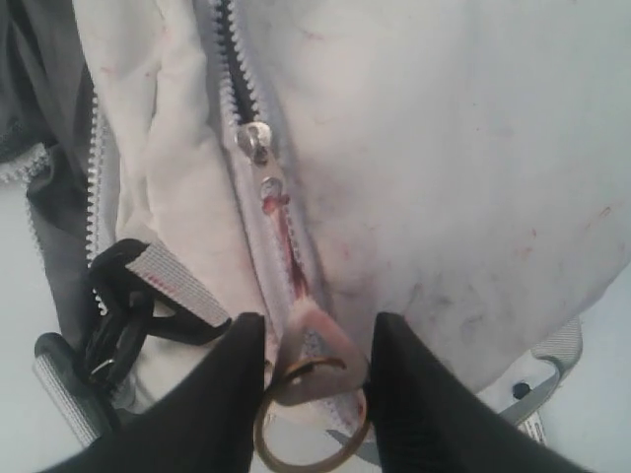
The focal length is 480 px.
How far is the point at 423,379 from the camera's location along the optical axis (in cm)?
8.6

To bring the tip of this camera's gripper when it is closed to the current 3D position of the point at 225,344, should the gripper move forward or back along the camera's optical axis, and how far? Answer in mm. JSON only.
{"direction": "back", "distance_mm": 23}

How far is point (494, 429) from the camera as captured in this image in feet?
0.237

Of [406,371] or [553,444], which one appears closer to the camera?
[406,371]

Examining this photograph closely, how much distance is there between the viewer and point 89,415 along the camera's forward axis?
0.670 ft

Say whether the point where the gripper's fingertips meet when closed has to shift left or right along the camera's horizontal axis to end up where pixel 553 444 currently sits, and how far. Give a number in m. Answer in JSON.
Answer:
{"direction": "right", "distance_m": 0.187}

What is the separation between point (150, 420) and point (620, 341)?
1.560 feet

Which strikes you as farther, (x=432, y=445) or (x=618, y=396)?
(x=618, y=396)

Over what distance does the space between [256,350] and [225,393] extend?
18mm

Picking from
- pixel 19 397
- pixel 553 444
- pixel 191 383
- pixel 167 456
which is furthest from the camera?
pixel 553 444

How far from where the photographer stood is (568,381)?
39.7cm

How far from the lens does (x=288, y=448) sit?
291 mm

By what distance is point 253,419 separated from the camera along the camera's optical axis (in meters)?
0.097

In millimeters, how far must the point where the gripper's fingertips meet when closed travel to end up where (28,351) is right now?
172

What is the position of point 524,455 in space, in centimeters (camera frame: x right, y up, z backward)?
(2.8, -3.2, -6.5)

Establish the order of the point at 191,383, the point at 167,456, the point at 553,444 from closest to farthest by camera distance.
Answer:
the point at 167,456
the point at 191,383
the point at 553,444

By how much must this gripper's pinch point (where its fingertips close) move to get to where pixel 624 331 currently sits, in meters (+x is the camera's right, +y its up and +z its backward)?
(0.276, -0.073, -0.318)

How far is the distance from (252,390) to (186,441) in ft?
0.094

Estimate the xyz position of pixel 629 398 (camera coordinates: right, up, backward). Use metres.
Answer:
(0.283, -0.165, -0.438)

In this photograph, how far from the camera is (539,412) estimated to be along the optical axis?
0.378 metres

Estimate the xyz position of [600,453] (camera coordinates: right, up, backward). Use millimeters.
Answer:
(244, -203, -415)

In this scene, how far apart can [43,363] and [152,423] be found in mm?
162

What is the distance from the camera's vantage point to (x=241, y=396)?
8.2cm

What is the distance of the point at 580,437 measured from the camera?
1.321 feet

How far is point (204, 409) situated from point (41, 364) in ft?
0.537

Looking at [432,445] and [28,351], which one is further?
[28,351]

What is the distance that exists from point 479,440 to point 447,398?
0.040 ft
